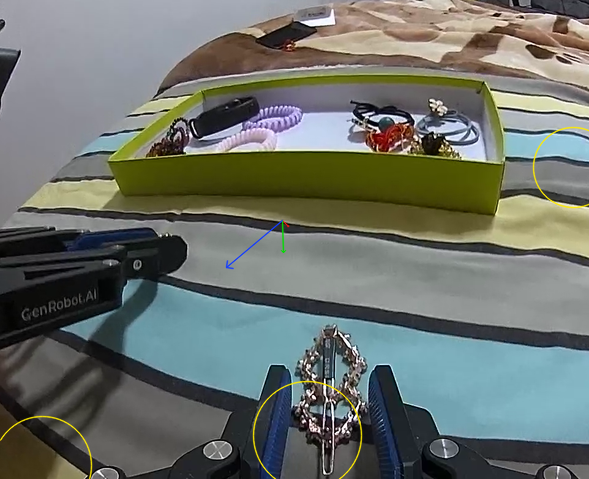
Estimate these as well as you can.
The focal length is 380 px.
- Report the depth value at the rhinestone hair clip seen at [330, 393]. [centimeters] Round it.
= 13
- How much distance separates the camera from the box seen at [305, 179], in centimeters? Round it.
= 22
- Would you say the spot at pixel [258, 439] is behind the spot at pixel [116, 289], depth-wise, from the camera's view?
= No
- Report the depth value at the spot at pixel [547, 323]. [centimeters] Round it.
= 13
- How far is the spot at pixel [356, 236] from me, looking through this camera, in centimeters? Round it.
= 19
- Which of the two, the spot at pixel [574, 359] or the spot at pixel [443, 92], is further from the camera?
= spot at pixel [443, 92]
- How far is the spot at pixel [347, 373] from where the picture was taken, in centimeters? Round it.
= 13
